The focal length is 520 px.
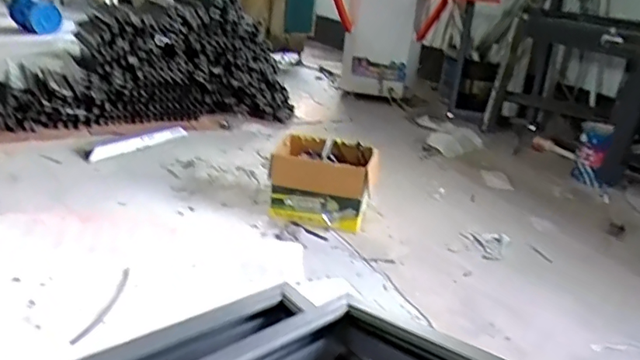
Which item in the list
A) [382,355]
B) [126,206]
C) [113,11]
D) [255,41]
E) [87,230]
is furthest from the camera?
[255,41]

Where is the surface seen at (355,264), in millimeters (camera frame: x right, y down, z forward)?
(113, 271, 1667)

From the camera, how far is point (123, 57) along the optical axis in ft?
8.134

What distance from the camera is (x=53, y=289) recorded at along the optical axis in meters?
1.347

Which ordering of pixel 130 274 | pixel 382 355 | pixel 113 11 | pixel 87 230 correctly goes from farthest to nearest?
pixel 113 11
pixel 87 230
pixel 130 274
pixel 382 355

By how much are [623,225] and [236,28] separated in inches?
78.10

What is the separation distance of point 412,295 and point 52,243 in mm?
1066

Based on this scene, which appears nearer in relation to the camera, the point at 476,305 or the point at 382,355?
the point at 382,355

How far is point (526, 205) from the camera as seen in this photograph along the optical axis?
2029mm

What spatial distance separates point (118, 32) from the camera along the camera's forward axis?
2.424m

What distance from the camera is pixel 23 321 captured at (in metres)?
1.220

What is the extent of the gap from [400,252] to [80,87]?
5.593ft

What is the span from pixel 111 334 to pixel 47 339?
133mm

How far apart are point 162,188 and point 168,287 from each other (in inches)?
26.63

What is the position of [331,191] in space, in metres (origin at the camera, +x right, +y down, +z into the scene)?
(0.039, 0.039, 1.798)

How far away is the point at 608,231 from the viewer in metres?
1.965

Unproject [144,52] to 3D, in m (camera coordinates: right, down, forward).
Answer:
(-0.850, -0.620, 2.538)

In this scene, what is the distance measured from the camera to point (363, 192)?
70.19 inches

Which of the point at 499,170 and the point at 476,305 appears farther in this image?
the point at 499,170

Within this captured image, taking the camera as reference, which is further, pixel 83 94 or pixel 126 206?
pixel 83 94

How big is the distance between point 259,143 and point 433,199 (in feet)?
3.006

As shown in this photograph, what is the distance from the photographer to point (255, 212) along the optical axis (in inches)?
76.45

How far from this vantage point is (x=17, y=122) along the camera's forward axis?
234.5 cm
